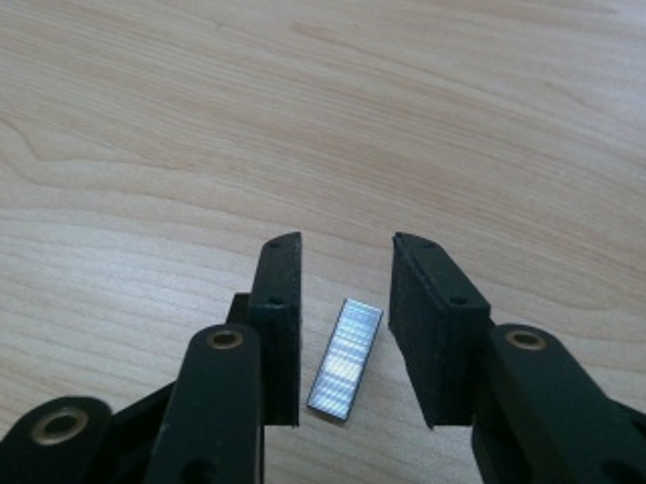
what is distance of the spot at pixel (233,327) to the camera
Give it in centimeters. Looks like 7.3 centimeters.
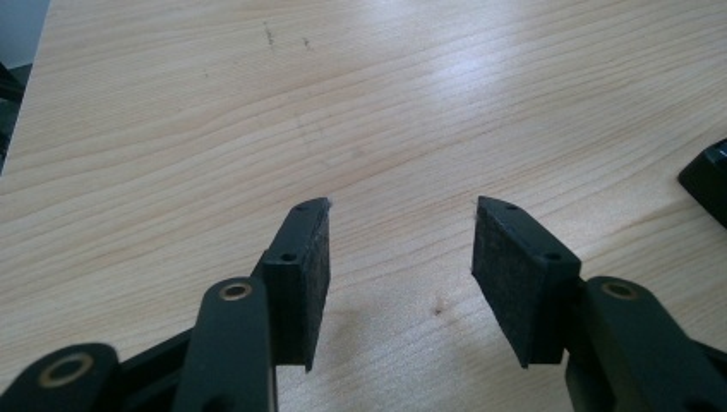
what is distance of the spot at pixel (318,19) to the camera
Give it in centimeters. Looks like 24.8 centimeters.
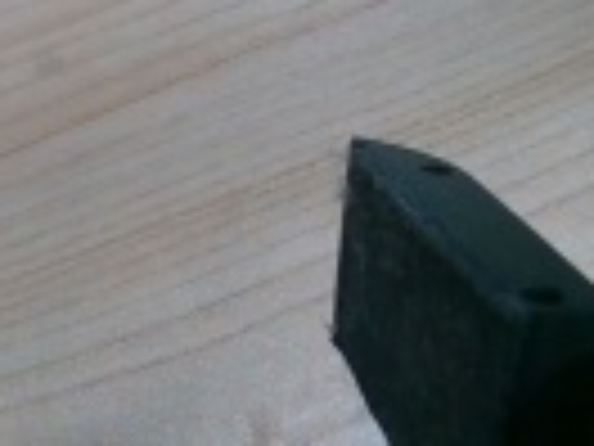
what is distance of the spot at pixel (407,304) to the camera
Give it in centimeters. Looks like 9.5 centimeters.
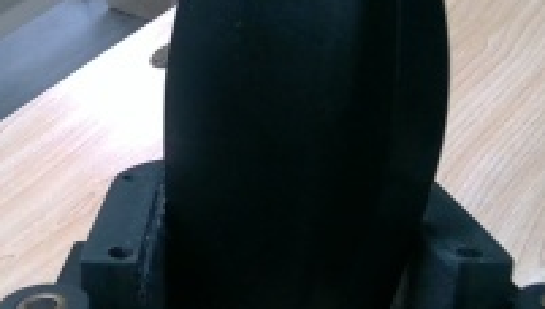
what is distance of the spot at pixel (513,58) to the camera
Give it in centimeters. Looks like 44.1 centimeters.
